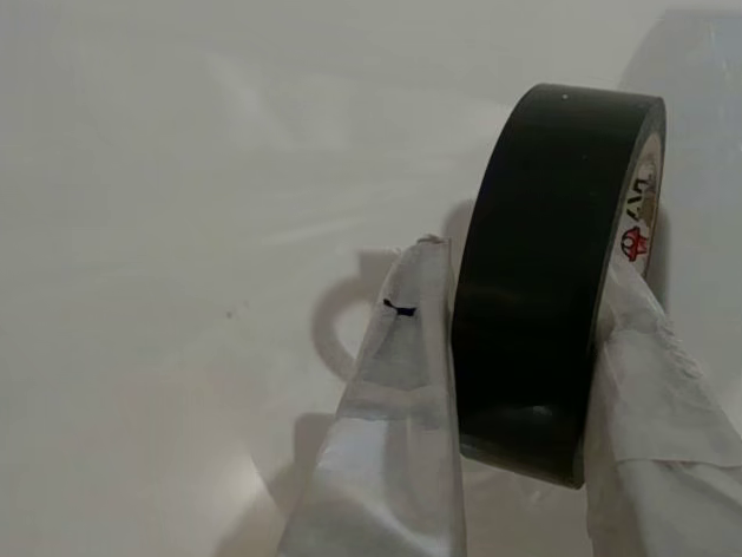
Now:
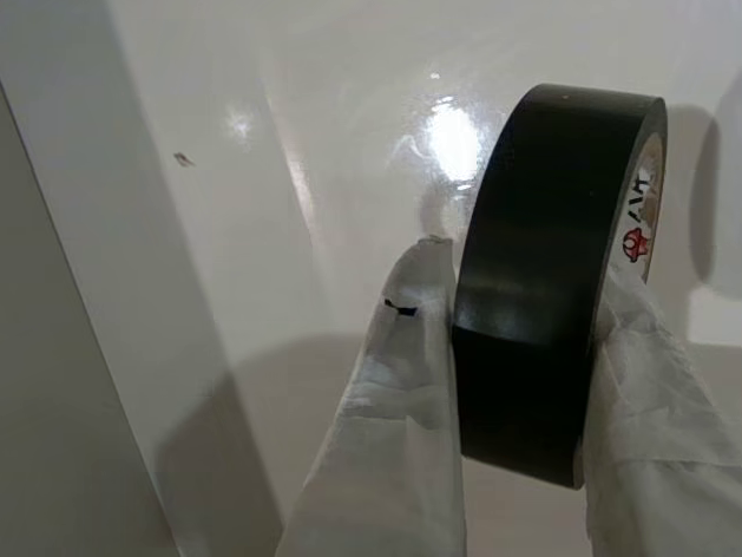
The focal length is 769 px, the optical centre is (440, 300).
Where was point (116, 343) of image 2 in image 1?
out of view
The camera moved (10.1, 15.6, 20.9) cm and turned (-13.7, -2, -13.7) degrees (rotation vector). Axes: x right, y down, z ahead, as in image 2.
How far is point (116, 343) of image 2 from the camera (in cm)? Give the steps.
In image 1: out of view, so can't triangulate
Estimated depth ~ 30.4 cm
